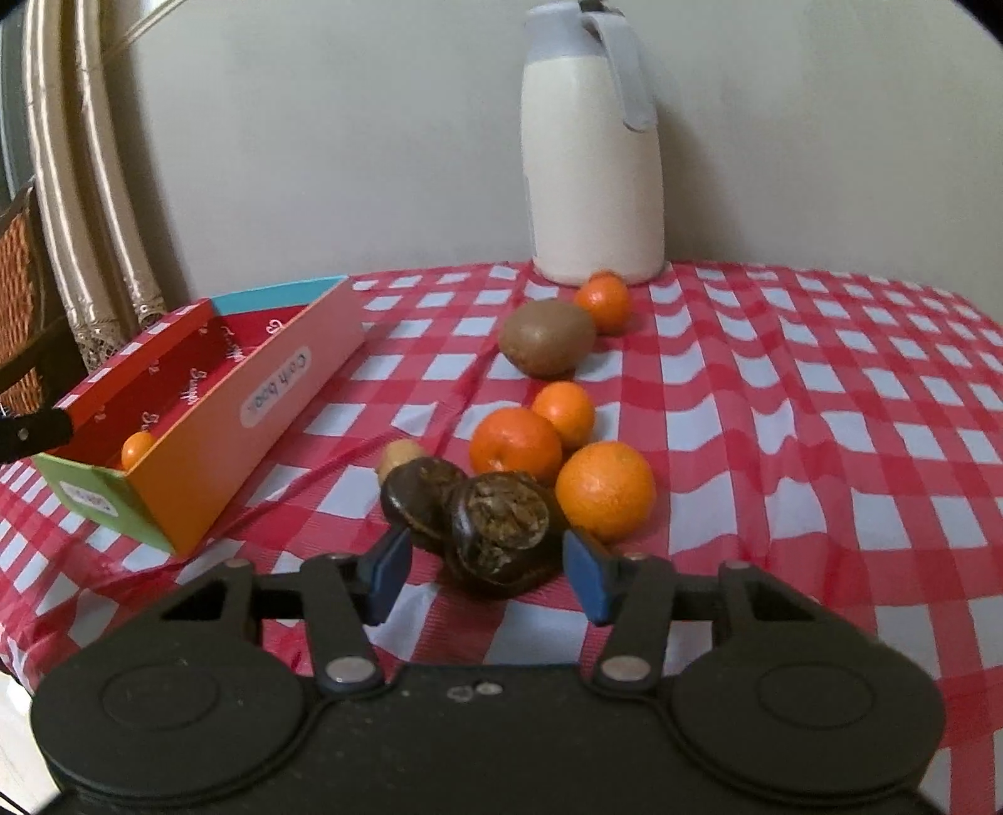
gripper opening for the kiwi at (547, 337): 5.2 centimeters
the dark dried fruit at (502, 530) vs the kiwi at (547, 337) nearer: The dark dried fruit
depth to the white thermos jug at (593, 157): 32.9 centimeters
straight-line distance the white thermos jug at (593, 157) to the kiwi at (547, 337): 18.5 centimeters
